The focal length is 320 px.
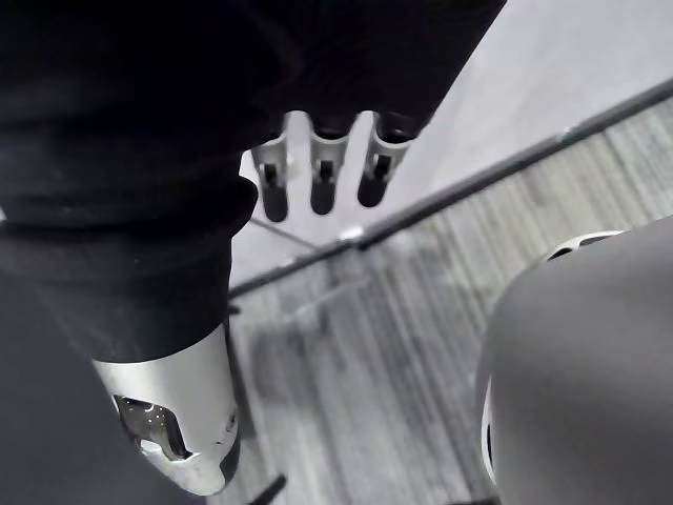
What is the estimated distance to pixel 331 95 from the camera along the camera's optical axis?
0.203 feet

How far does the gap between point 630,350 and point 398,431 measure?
448 mm

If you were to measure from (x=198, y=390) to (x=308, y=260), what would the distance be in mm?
515

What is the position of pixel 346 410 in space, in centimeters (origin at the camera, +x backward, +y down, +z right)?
(-54.4, 25.1, 3.1)

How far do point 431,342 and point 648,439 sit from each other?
397 millimetres

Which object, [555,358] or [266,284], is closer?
[555,358]

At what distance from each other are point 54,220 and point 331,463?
23.99 inches

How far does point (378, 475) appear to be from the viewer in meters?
0.51

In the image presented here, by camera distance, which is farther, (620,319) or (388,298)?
(388,298)

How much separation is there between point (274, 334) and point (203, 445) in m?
0.54

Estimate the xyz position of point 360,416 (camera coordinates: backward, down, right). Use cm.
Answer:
(-53.3, 25.5, 5.4)

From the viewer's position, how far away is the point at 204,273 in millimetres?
63

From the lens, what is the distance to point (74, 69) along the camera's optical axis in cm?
3.4

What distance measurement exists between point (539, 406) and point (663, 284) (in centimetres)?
7.3

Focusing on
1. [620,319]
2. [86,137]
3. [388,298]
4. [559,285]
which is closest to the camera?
[86,137]

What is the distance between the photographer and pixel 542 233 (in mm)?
446

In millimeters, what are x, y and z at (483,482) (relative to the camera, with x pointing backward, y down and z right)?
(-448, 310, 220)

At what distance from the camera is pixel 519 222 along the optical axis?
1.502 ft

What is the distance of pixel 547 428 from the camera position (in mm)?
144

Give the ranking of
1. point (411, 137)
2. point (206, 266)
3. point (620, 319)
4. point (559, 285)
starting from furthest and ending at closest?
1. point (559, 285)
2. point (620, 319)
3. point (411, 137)
4. point (206, 266)

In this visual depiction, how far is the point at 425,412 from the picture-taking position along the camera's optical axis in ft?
1.60

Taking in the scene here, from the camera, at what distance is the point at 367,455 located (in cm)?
52.0
